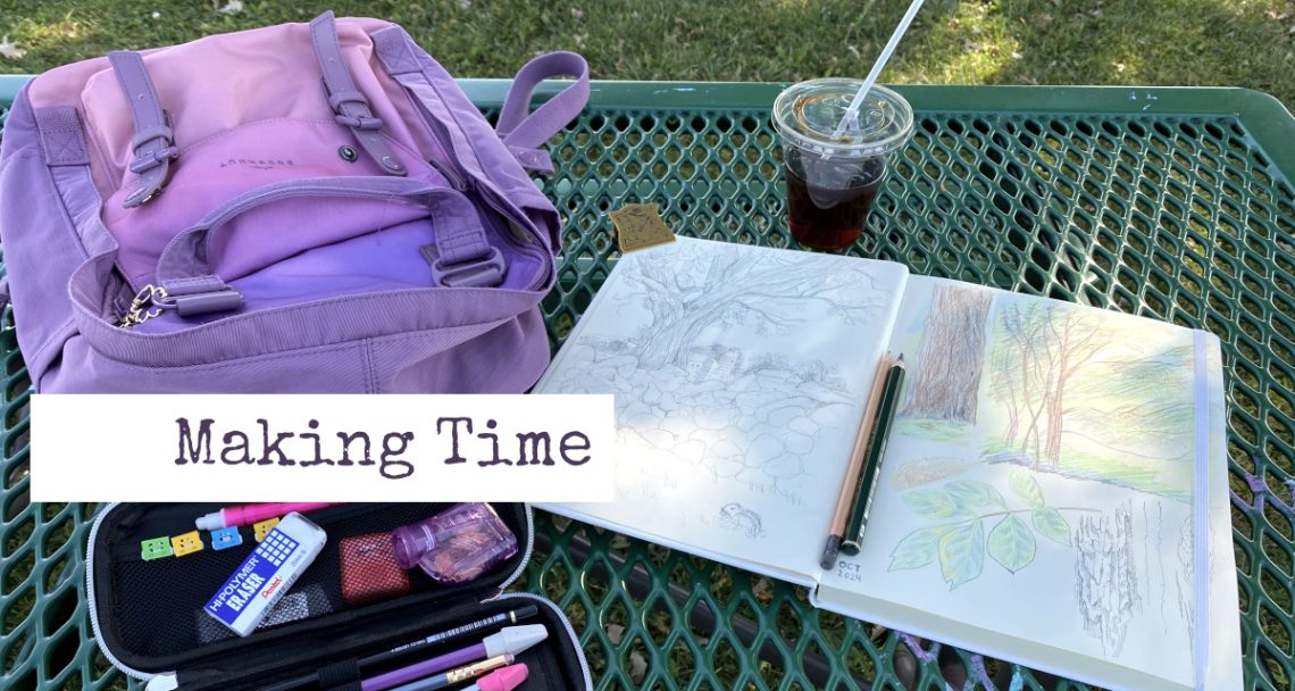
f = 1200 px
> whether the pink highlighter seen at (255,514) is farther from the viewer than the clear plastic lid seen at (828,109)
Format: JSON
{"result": false}
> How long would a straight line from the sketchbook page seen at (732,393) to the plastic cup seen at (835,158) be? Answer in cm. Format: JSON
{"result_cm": 16.8}
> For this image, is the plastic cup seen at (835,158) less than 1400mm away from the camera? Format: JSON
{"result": true}
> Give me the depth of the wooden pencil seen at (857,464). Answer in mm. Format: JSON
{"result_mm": 670}
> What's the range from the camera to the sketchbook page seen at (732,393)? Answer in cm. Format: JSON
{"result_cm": 71.7}
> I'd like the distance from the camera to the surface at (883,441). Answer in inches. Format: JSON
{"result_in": 26.7}
